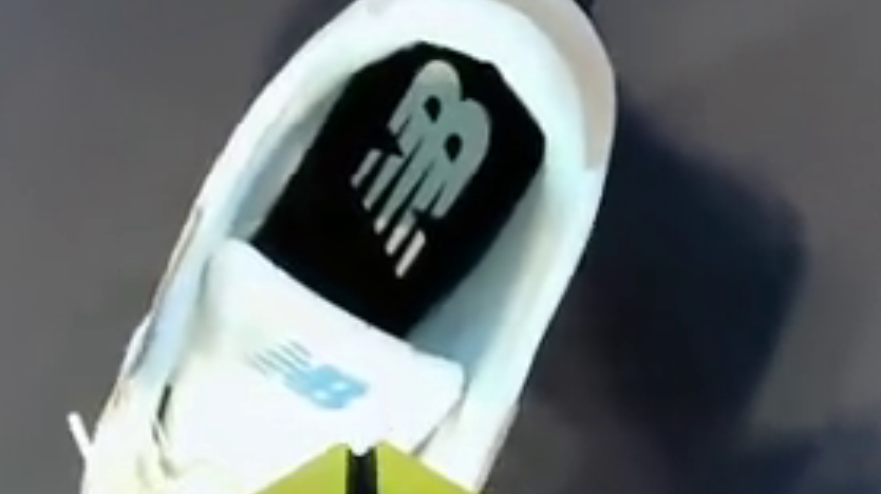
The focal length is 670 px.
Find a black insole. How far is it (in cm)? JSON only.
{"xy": [416, 172], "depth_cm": 19.5}
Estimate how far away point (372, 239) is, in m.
0.199
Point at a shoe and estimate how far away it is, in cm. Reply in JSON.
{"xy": [381, 245], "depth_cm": 19.9}
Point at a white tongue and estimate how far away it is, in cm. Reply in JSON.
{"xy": [283, 378], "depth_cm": 13.8}
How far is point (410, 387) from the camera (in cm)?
13.7
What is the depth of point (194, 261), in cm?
14.6
